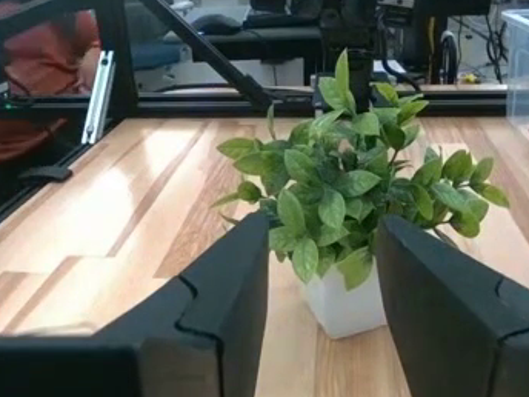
Can you confirm the jaws are lined up with the plant at 328,170 to within 1 in?
No.
Robot, how far forward along the gripper's pointing direction is the plant at 328,170 from your fingertips?
7 in.
